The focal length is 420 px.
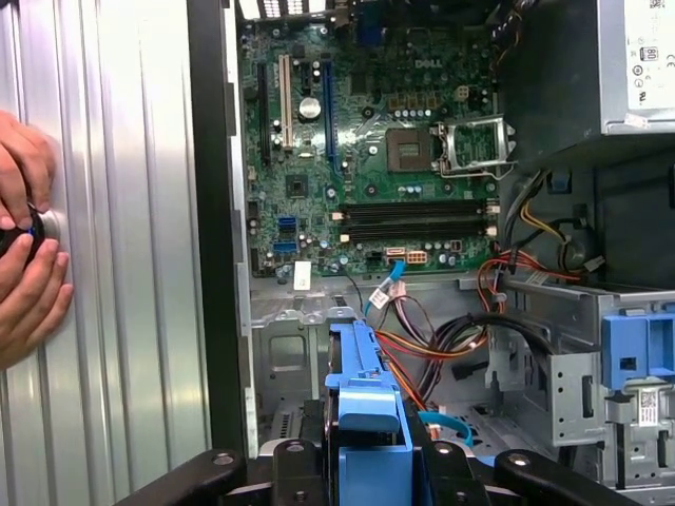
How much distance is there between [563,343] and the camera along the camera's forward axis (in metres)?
0.309

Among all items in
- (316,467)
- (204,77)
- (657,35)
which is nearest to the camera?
(316,467)

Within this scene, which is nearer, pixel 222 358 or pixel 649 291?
pixel 222 358

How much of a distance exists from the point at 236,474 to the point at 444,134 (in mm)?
369

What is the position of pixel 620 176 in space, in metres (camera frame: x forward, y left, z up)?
(0.386, -0.265, 0.077)

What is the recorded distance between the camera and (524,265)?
372mm

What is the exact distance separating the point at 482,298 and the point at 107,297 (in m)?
0.370

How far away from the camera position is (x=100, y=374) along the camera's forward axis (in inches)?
16.31

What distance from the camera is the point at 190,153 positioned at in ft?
1.355

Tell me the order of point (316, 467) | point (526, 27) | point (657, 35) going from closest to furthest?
point (316, 467) < point (657, 35) < point (526, 27)

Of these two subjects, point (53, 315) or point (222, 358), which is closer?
point (222, 358)

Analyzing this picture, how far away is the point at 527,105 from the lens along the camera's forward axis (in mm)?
358

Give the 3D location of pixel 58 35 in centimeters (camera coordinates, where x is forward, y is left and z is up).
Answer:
(40.1, 27.1, 21.7)

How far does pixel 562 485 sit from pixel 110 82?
18.61 inches

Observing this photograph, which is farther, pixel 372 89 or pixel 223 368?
pixel 372 89

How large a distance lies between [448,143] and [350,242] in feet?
0.439

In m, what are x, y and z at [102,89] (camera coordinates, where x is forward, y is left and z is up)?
(0.406, 0.231, 0.167)

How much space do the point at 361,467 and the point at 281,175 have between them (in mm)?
319

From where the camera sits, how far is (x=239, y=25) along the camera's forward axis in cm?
38.7

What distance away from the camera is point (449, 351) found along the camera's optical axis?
1.171 ft

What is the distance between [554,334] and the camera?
0.322 meters

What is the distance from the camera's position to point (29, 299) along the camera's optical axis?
372mm

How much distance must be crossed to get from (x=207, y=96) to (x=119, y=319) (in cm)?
27.3
